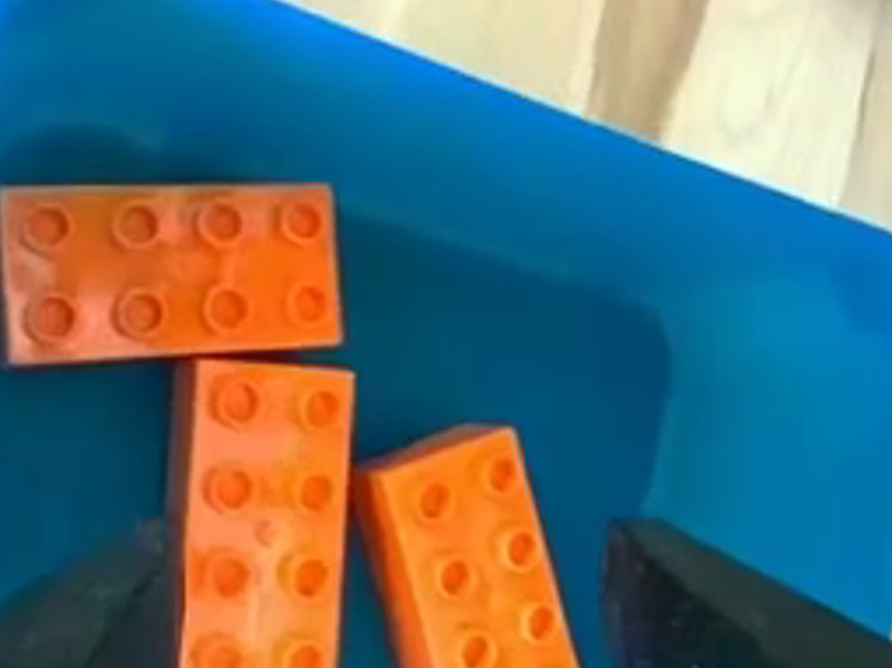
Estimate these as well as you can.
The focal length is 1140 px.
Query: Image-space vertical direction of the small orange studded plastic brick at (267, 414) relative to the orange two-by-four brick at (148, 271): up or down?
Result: down
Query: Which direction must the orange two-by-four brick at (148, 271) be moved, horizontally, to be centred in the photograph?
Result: right
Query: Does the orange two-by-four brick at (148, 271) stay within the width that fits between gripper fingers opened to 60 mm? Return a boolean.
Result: true
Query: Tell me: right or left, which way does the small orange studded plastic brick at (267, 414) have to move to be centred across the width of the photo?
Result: right
